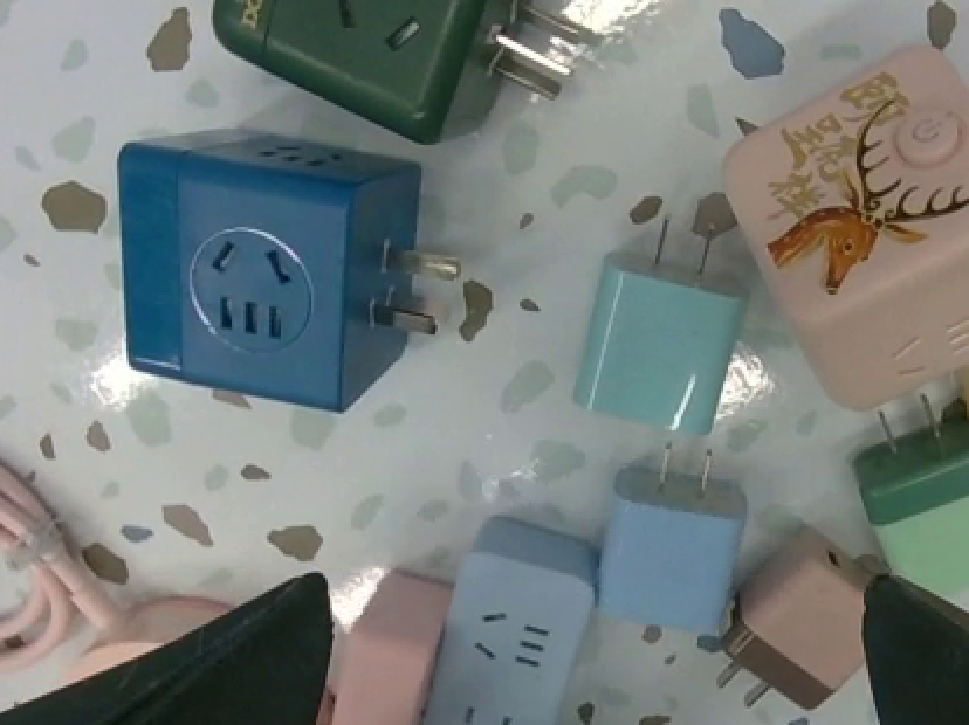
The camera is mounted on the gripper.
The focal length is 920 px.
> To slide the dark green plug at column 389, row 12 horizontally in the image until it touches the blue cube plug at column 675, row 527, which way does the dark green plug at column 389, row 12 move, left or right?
right
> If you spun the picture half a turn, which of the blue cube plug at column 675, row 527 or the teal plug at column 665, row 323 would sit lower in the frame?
the teal plug
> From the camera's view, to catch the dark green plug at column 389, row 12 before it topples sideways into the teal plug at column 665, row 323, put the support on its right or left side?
right
